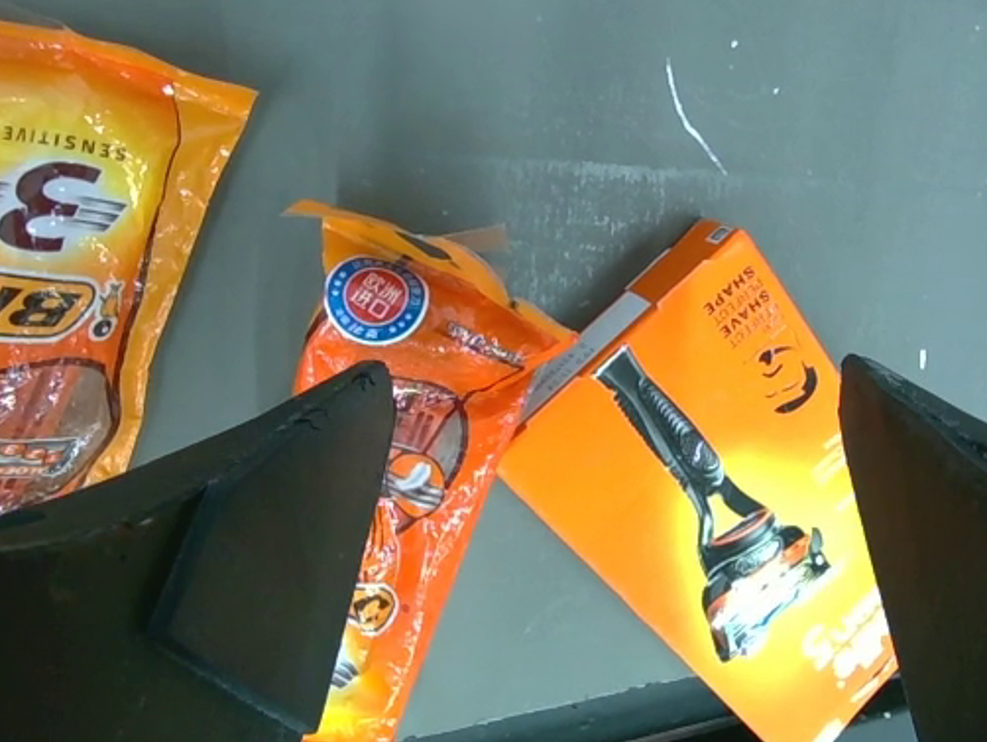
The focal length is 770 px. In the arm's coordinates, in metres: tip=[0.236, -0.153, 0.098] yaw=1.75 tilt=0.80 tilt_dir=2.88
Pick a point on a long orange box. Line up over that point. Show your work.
Long orange box: pixel (691, 404)
Spot straight below the gripper: (542, 329)
Error right in the picture ≈ 0.051 m
Error up in the picture ≈ -0.032 m
Picture right, in the arm's axes = (cos(yaw), sin(yaw)) = (cos(1.75), sin(1.75)) = (-0.178, 0.984)
Picture up, in the arm's axes = (-sin(yaw), cos(yaw)) = (-0.984, -0.178)
Move = error right × picture right + error up × picture up = 0.051 × (-0.178, 0.984) + (-0.032) × (-0.984, -0.178) = (0.022, 0.056) m
Goal = tip + move = (0.236, -0.153) + (0.022, 0.056) = (0.258, -0.097) m
Length of the move = √(0.022² + 0.056²) = 0.060 m
Lined up before the move (within 0.02 m)? 0.060 ≥ 0.02, so no
